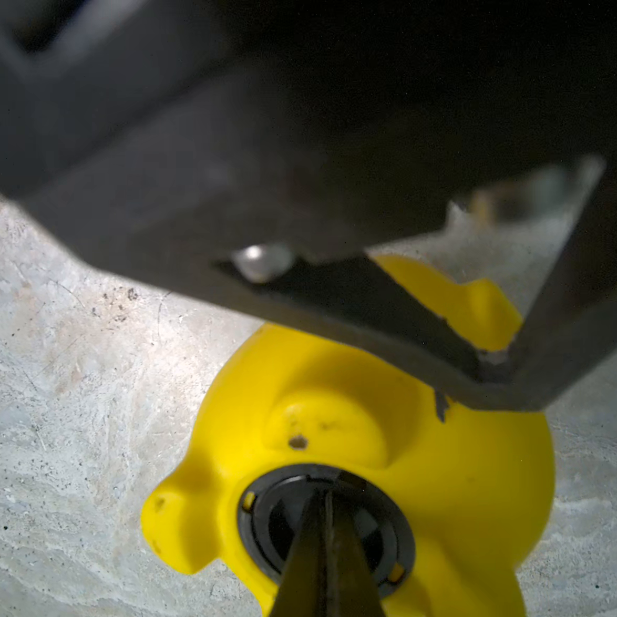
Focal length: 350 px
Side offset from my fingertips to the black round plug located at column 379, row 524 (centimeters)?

right by 1.4cm

